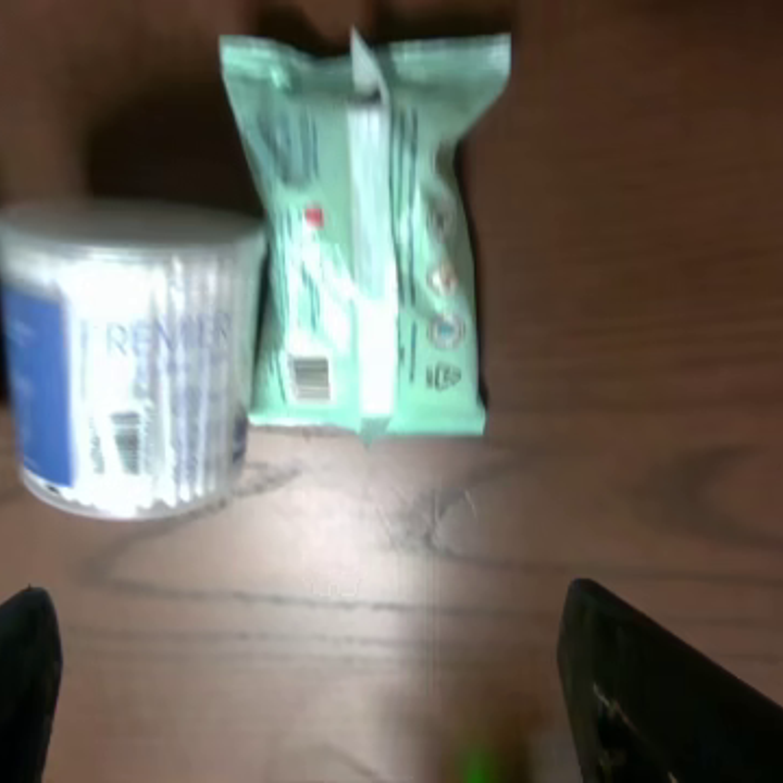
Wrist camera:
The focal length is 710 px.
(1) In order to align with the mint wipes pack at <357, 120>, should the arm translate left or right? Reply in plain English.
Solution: Relative to the gripper, the mint wipes pack at <357, 120> is on the right.
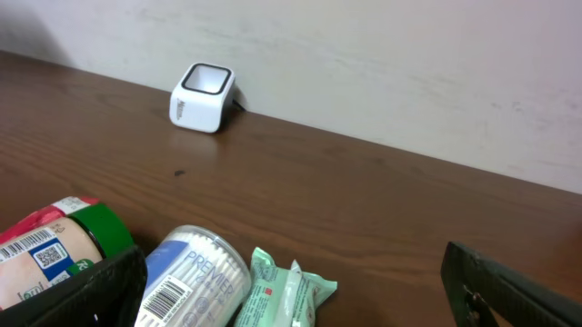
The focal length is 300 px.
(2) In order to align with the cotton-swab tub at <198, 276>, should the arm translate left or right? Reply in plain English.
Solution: Relative to the gripper, the cotton-swab tub at <198, 276> is on the left.
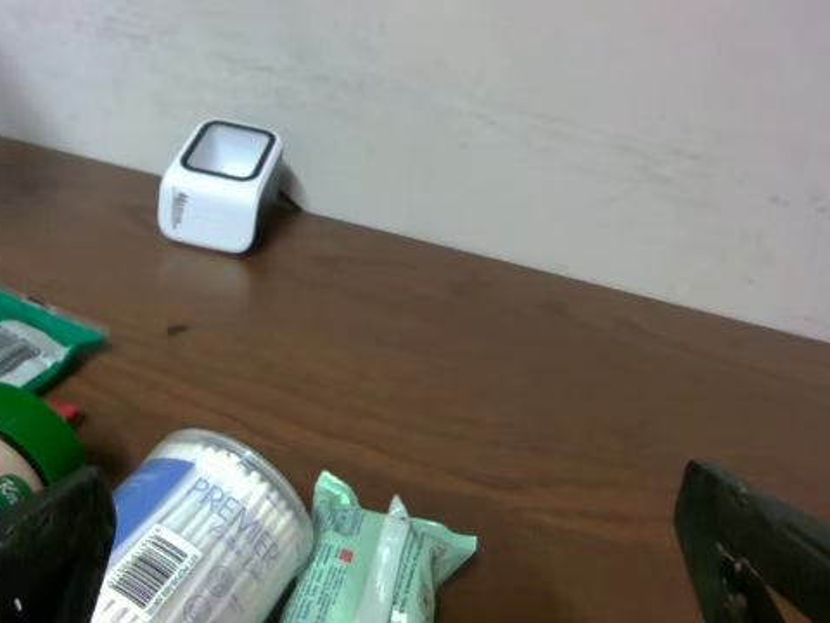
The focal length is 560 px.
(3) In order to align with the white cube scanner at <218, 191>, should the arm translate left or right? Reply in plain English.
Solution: Relative to the gripper, the white cube scanner at <218, 191> is on the left.
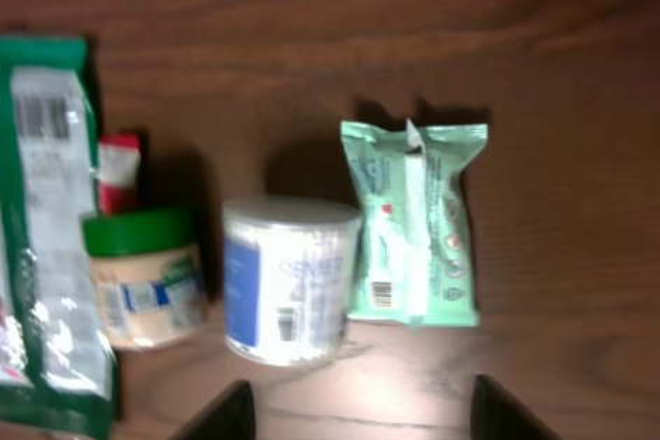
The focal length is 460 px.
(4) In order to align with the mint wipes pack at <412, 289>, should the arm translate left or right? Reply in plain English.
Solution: Relative to the gripper, the mint wipes pack at <412, 289> is on the right.
